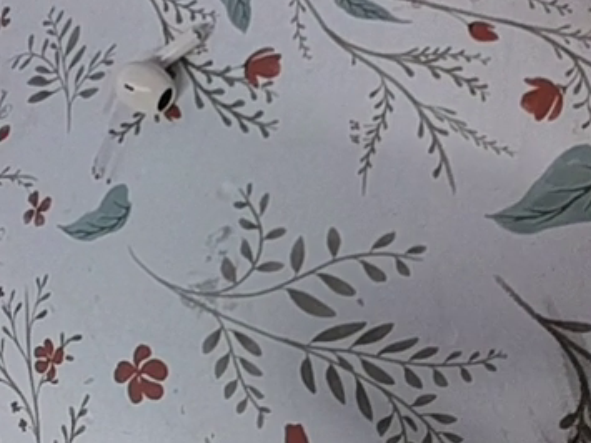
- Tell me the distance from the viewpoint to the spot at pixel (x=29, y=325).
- ~16.8 centimetres
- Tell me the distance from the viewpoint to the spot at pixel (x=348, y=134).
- ~14.6 centimetres
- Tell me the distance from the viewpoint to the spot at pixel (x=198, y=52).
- ~16.7 centimetres
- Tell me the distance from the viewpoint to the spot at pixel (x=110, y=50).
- ~17.9 centimetres
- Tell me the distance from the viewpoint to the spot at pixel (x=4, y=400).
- ~16.6 centimetres
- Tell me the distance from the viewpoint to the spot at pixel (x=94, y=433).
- ~15.2 centimetres
